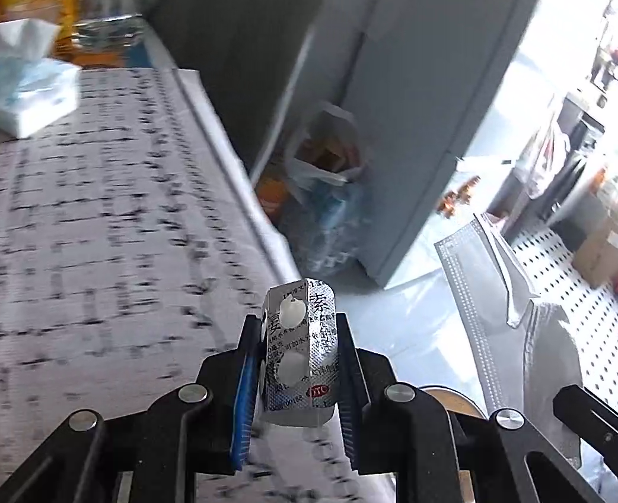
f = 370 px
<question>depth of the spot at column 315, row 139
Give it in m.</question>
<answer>About 1.173 m.</answer>
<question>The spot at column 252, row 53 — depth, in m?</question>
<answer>About 0.702 m.</answer>
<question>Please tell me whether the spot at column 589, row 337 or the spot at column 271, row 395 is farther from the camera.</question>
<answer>The spot at column 589, row 337.</answer>
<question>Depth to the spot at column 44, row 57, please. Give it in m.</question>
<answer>About 0.251 m.</answer>
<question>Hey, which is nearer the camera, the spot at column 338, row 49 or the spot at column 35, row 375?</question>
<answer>The spot at column 35, row 375.</answer>
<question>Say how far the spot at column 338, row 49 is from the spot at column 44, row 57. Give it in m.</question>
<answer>About 1.032 m.</answer>
